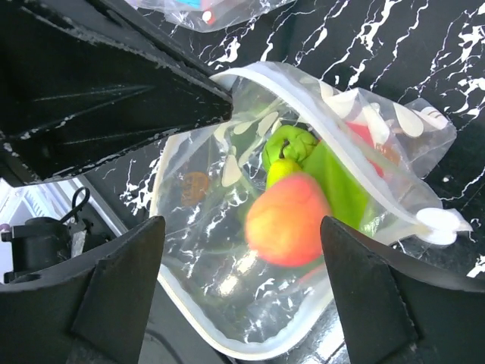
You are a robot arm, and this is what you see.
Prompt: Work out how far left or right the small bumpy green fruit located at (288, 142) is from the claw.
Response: Right 0.043 meters.

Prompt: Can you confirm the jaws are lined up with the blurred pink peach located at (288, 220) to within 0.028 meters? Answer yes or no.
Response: No.

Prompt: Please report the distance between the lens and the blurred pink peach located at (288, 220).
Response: 0.215 meters.

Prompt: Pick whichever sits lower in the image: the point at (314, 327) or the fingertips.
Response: The point at (314, 327).

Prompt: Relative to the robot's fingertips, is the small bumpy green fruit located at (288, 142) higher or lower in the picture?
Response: Higher.

